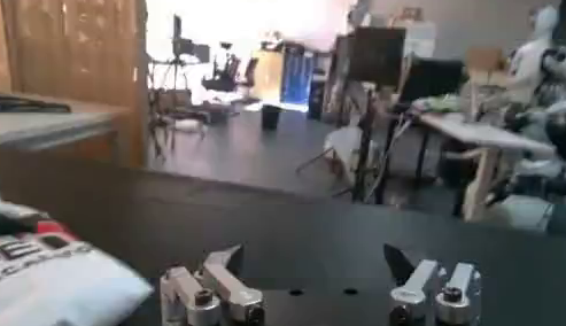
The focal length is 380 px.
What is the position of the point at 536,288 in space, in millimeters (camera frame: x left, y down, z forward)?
(-300, 148, 432)

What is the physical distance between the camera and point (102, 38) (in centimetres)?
145.4

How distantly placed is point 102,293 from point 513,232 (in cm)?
58.8

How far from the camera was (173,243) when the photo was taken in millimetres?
450

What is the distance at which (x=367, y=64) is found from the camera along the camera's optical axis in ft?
7.226

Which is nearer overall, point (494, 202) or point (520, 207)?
point (494, 202)

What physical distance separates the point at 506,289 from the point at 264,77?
22.511ft

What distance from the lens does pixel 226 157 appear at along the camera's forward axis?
12.253 ft

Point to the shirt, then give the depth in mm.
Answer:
[7, 286], 274 mm

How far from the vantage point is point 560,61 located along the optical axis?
2.228 meters

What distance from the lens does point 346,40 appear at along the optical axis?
3.019 m

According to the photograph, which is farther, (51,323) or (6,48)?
(6,48)

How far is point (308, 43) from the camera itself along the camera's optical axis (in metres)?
6.817

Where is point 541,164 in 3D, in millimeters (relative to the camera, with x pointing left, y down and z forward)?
(-1258, 8, 1781)

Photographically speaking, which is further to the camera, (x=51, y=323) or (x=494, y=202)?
(x=494, y=202)

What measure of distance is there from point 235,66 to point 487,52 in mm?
4249

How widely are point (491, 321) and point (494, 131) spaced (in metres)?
1.638

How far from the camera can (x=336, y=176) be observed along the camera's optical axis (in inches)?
139.70
